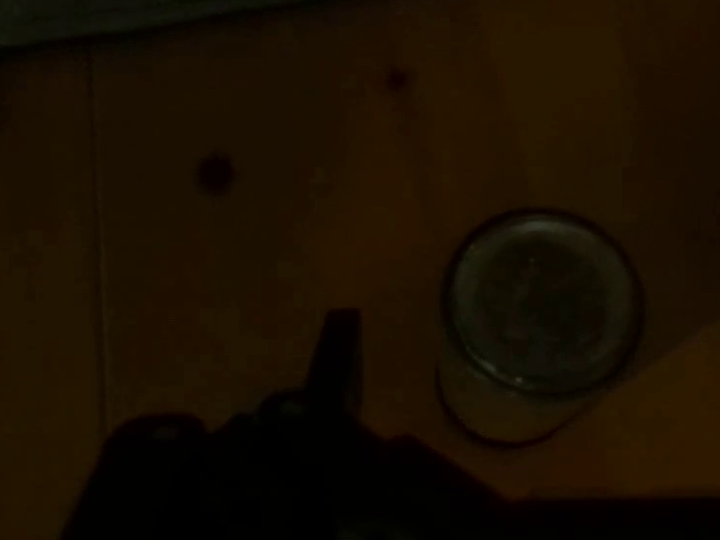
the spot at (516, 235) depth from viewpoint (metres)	0.15
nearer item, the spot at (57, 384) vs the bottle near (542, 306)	bottle near (542, 306)
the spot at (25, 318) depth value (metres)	0.25
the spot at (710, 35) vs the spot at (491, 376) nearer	spot at (491, 376)
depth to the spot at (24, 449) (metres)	0.24
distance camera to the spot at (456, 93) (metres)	0.26
